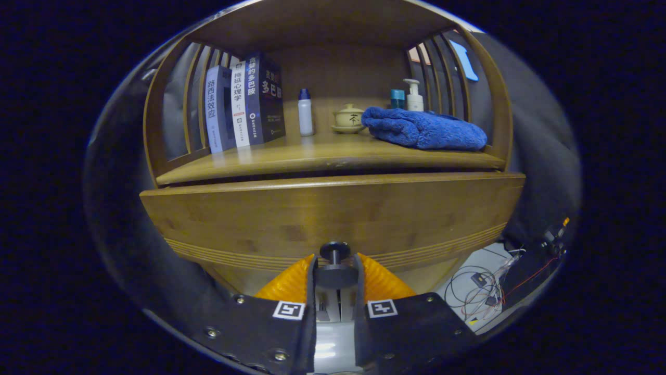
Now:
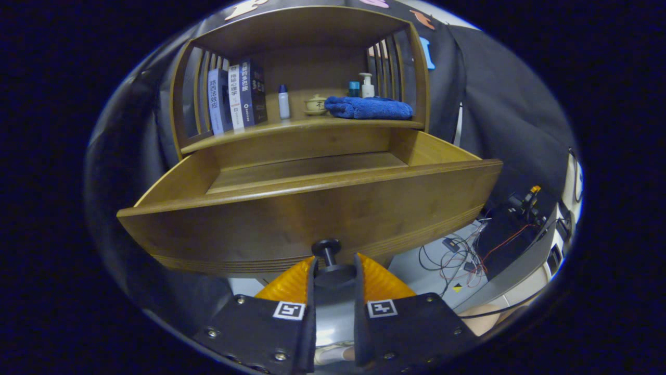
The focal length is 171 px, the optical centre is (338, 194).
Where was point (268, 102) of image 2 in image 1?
[286, 112]
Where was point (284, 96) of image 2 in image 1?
[305, 104]
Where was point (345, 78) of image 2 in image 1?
[385, 86]
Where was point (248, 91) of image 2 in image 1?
[255, 95]
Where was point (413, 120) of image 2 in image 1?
[488, 152]
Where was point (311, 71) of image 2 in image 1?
[342, 74]
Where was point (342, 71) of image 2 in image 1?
[380, 76]
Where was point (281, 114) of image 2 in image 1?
[302, 129]
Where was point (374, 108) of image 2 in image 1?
[449, 133]
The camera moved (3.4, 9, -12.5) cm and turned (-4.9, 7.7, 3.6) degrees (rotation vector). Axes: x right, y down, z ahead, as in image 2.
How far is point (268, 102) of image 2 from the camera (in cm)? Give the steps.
Same point in image 1: (286, 112)
Lens distortion: too large to triangulate
Estimated depth ≈ 50.4 cm
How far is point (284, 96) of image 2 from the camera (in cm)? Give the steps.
Same point in image 1: (305, 104)
Lens distortion: too large to triangulate
Estimated depth ≈ 42.8 cm
